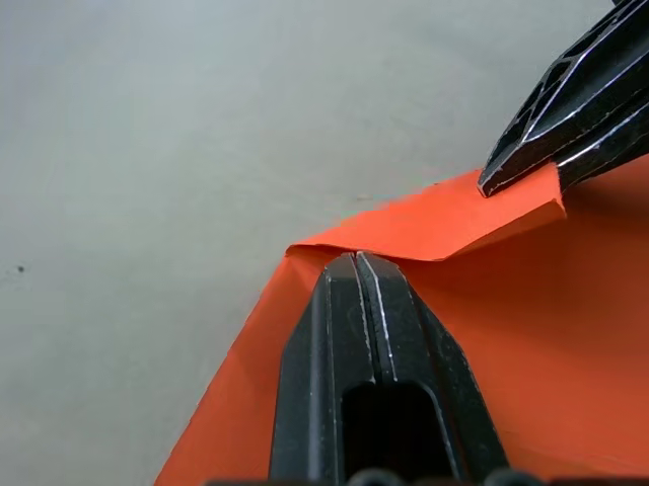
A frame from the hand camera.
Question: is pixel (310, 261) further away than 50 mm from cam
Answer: Yes

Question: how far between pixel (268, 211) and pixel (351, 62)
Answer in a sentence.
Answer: The distance of pixel (268, 211) from pixel (351, 62) is about 81 mm.

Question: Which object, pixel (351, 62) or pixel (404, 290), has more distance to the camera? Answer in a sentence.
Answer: Looking at pixel (351, 62) and pixel (404, 290), the one further back is pixel (351, 62).

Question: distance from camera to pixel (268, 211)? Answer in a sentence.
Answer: Pixel (268, 211) sits 125 mm from the camera.

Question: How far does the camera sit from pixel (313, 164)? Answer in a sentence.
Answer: Looking through the camera, pixel (313, 164) is about 136 mm away.

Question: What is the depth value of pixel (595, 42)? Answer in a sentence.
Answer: Looking through the camera, pixel (595, 42) is about 97 mm away.

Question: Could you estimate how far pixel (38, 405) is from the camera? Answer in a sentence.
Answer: The camera's distance to pixel (38, 405) comes out to 95 mm.

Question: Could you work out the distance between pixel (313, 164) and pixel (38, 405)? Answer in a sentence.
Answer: Between pixel (313, 164) and pixel (38, 405), the distance is 101 mm.

